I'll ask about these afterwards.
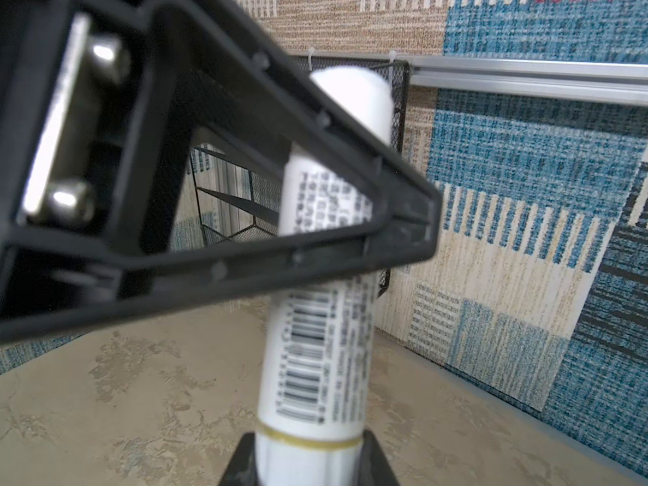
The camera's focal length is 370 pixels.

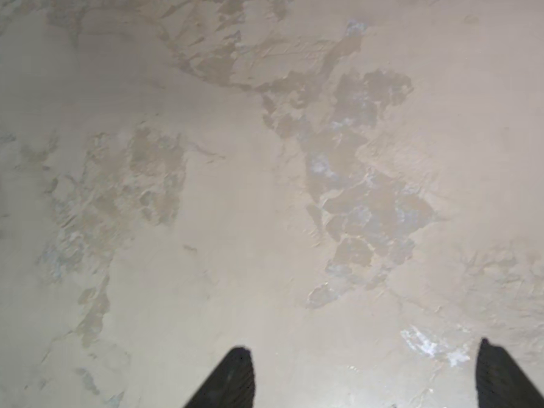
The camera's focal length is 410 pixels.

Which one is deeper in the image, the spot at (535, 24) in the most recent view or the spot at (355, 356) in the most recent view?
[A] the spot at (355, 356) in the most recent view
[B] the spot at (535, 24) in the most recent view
A
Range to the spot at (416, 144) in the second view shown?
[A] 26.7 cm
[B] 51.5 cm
A
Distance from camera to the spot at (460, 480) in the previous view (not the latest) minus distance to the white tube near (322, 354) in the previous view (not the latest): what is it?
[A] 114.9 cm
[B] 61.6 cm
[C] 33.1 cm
C
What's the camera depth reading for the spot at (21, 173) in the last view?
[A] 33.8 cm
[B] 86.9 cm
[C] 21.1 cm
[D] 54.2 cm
D
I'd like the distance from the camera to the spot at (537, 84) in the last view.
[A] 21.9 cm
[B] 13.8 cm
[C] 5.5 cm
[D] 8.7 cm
A
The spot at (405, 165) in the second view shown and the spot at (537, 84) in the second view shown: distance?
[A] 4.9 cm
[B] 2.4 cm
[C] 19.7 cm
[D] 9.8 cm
D
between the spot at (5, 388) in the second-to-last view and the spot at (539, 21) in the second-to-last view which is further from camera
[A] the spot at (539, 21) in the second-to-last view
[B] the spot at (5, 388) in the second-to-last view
B
